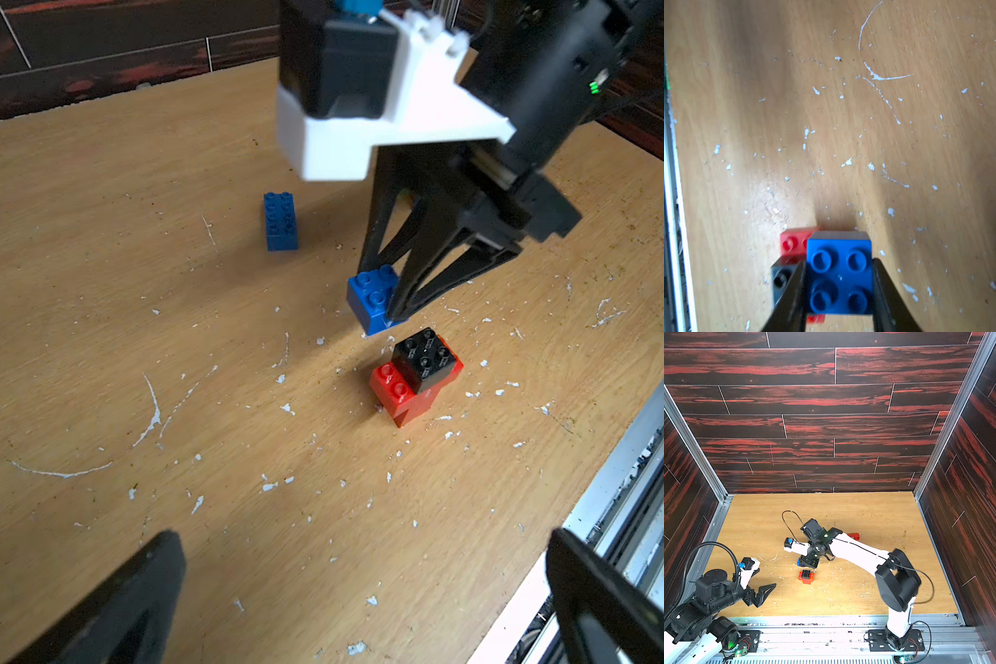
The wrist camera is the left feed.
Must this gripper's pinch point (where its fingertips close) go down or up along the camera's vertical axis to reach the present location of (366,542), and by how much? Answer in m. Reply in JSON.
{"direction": "down", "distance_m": 0.087}

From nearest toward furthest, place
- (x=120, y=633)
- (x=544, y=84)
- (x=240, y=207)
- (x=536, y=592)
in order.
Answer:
(x=120, y=633), (x=544, y=84), (x=536, y=592), (x=240, y=207)

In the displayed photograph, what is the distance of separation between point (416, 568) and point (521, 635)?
7.8 cm

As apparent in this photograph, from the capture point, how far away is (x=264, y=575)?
0.244m

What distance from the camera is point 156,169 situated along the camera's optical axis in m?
0.450

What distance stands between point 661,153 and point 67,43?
2.860 feet

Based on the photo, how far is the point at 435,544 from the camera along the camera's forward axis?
0.260m

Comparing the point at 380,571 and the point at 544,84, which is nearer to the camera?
the point at 544,84

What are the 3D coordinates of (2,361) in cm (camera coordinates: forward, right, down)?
(31.0, -26.0, 2.2)

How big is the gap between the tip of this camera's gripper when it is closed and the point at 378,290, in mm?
151

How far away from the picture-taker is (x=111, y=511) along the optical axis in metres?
0.259

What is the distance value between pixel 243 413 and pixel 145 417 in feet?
0.241

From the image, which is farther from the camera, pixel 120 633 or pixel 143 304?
pixel 143 304

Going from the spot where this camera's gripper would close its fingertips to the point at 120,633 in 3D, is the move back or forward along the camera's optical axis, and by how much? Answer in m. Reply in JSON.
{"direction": "back", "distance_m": 0.019}

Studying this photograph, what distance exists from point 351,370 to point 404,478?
0.095 meters

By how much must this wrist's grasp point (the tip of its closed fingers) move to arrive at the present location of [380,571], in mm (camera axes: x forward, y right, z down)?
(155, 27, 101)

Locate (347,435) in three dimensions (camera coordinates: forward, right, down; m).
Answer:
(0.297, 0.014, 0.077)

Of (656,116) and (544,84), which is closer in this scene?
(544,84)

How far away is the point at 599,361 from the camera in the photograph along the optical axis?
35.3 cm

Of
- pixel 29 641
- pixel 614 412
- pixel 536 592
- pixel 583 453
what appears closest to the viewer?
pixel 29 641

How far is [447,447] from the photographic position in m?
0.298

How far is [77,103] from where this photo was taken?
512mm

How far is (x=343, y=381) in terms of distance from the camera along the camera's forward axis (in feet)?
1.056

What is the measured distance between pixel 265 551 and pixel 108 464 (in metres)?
0.127

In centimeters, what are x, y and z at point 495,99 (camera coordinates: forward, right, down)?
(15.9, 7.2, -9.5)

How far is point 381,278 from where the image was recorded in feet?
0.757

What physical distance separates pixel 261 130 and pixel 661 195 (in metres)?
0.578
